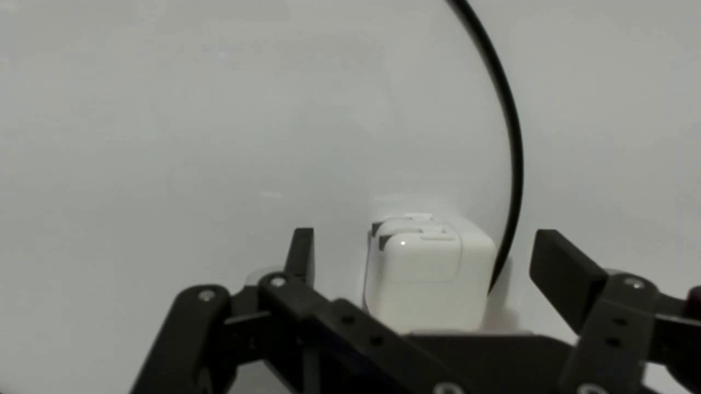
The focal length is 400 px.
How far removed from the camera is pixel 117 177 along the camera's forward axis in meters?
0.154

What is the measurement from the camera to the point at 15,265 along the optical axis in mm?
157

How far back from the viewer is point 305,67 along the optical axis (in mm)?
153

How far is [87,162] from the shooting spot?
0.150 meters

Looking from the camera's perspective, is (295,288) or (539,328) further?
(539,328)

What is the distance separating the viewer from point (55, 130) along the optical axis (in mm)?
145

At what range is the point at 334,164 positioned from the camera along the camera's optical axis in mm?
167

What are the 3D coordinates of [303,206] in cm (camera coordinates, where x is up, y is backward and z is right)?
(-0.3, -17.1, -2.1)

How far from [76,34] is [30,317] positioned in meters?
0.115

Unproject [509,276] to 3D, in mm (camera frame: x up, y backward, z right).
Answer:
(-39, -202, 78)

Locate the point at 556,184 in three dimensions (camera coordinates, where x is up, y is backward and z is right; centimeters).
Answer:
(0.7, -18.9, 9.6)

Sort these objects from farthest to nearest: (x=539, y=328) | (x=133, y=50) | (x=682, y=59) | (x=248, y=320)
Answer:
(x=539, y=328) > (x=682, y=59) > (x=133, y=50) > (x=248, y=320)

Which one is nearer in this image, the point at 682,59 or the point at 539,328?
the point at 682,59

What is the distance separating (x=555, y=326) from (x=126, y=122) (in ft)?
0.748

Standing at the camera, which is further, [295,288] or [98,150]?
[98,150]

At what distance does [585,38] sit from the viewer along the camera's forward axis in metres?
0.168

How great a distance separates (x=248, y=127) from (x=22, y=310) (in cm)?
12.0

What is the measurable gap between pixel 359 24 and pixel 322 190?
0.067 metres

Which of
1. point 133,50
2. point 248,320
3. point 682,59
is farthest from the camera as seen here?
point 682,59

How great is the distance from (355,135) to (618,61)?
11.9cm

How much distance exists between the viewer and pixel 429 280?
6.16 inches

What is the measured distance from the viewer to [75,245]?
6.27 inches

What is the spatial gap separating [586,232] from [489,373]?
5.83 inches
